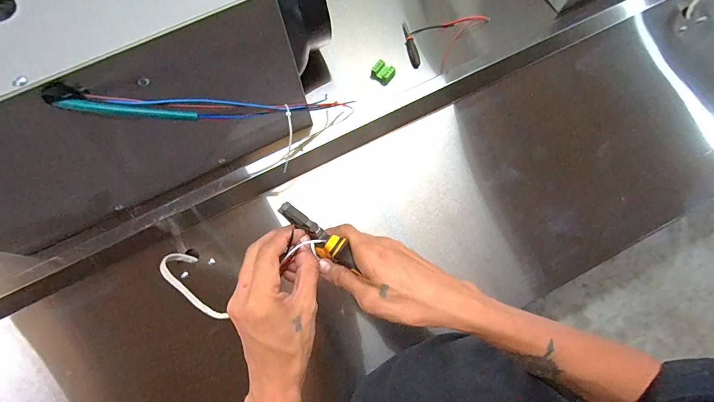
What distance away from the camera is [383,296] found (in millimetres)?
315

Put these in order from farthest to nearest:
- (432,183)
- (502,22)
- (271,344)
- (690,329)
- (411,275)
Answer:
1. (690,329)
2. (502,22)
3. (432,183)
4. (411,275)
5. (271,344)

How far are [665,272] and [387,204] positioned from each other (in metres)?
1.409

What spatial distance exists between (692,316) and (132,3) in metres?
1.848

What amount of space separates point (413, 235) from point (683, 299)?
1418mm

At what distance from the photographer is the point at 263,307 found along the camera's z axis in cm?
28.1

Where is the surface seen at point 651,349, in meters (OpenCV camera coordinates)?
(1.070, 0.539, 1.264)

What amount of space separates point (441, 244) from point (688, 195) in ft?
4.886

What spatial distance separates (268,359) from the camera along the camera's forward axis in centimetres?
28.8

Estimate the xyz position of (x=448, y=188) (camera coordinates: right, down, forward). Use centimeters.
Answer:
(13.8, -1.9, 52.6)

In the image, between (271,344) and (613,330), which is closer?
(271,344)

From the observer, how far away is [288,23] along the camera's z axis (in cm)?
38.4

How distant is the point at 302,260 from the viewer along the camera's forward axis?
0.332 metres

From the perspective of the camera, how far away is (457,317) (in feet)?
1.001

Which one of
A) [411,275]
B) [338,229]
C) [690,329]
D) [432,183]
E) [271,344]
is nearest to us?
[271,344]

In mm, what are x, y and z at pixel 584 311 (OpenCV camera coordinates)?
(843, 410, 1290)

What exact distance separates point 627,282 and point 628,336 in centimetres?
19.8

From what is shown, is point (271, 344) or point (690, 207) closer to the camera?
point (271, 344)

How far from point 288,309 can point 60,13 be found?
1.072 ft

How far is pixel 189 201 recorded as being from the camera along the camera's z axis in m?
0.441

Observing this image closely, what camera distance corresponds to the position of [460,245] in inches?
20.71

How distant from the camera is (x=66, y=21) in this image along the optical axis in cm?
30.9

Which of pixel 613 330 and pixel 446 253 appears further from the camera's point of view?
pixel 613 330
